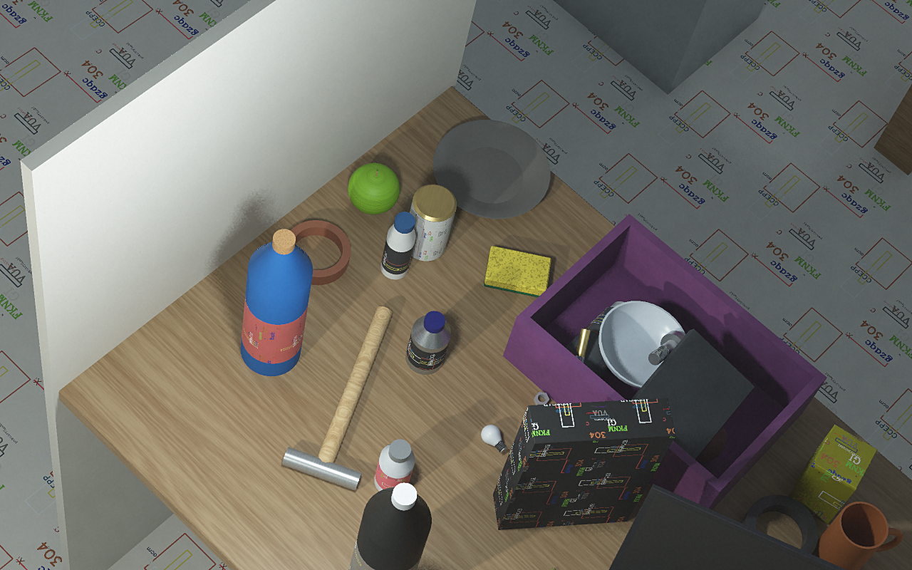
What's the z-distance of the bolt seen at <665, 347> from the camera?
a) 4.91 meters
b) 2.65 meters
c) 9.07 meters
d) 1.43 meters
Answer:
b
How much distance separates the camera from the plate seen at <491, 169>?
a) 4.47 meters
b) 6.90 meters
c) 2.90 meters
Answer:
c
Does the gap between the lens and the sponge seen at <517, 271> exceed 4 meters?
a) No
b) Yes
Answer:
a
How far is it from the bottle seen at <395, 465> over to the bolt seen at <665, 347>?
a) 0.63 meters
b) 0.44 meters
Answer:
b
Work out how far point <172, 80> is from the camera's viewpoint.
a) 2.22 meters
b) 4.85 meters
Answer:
a
